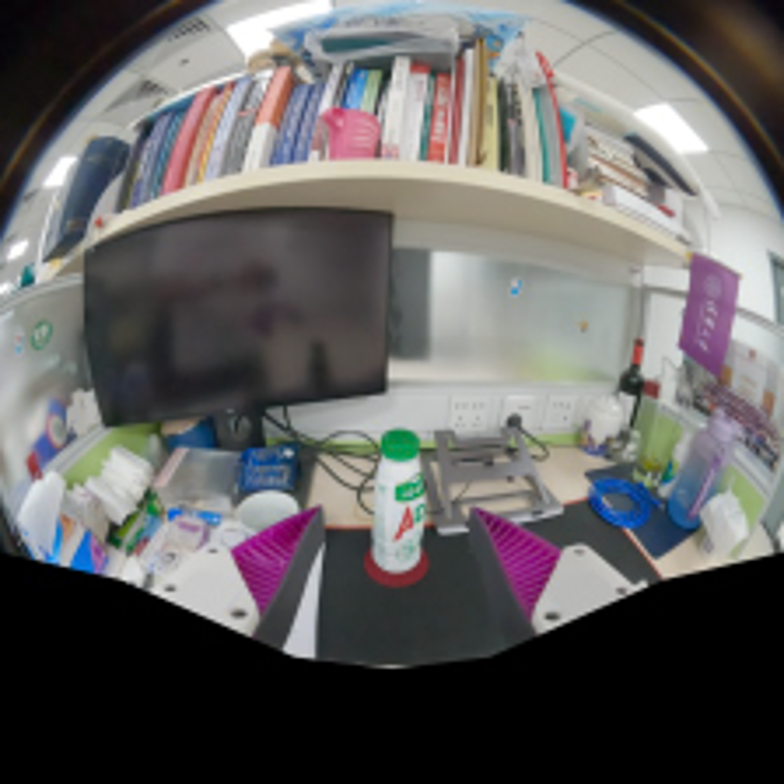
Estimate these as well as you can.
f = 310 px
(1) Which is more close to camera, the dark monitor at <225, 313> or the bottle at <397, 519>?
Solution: The nearer one is the bottle.
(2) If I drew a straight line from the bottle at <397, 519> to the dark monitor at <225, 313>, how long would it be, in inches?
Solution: I'd say 14.7 inches.
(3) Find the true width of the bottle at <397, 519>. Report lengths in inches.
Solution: Close to 1.9 inches.
